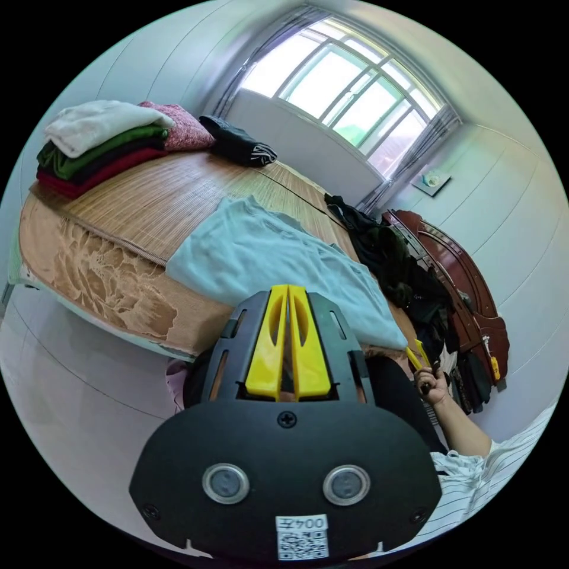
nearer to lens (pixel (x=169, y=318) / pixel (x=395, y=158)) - Pixel (x=169, y=318)
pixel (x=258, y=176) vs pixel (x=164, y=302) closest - Pixel (x=164, y=302)
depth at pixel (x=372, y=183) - 330.9 centimeters
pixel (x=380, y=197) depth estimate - 346.5 centimeters
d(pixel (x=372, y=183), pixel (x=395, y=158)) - 95.7 centimeters
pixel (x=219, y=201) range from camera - 63.3 centimeters
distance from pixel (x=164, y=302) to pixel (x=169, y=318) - 4.9 centimeters
